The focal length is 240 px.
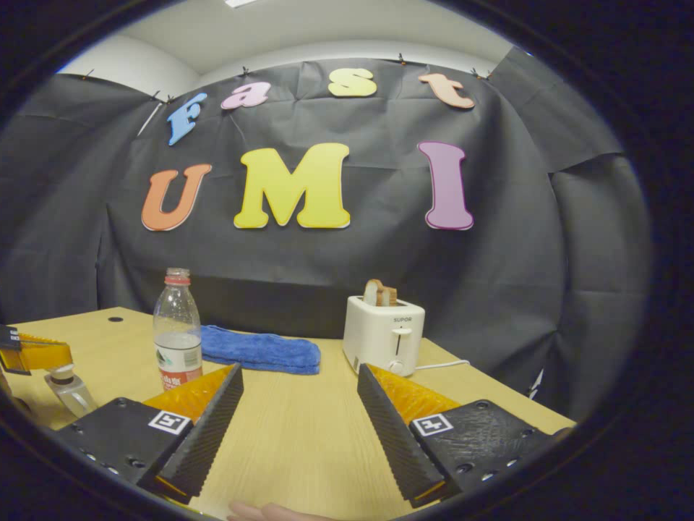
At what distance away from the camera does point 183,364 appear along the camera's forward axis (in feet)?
0.641

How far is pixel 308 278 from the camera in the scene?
635mm

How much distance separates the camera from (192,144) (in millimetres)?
734

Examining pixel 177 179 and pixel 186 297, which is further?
pixel 177 179

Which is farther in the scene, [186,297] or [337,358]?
[337,358]

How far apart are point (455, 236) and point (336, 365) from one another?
48.3 centimetres

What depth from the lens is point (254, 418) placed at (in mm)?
232

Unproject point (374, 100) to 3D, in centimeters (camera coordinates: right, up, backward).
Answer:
(13.6, 66.3, -66.7)

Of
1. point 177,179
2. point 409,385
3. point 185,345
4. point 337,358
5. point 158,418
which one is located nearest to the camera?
point 158,418

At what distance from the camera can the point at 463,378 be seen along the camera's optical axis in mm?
385

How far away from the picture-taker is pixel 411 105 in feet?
2.088

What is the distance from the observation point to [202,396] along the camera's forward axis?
81 mm

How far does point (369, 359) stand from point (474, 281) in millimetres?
405

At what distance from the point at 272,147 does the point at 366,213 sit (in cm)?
42.5

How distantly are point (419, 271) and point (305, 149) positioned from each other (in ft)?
1.810

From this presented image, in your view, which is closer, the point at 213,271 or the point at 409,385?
the point at 409,385

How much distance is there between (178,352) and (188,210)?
714 millimetres

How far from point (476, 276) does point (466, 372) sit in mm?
304

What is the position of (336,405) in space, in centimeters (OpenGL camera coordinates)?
(-0.5, -25.9, -30.3)

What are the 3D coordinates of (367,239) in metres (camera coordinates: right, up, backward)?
(0.057, 0.065, -0.628)

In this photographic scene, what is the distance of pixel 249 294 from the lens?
0.644m

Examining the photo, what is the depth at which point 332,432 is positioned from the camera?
0.229 m

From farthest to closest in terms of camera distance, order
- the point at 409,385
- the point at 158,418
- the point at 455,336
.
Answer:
1. the point at 455,336
2. the point at 409,385
3. the point at 158,418
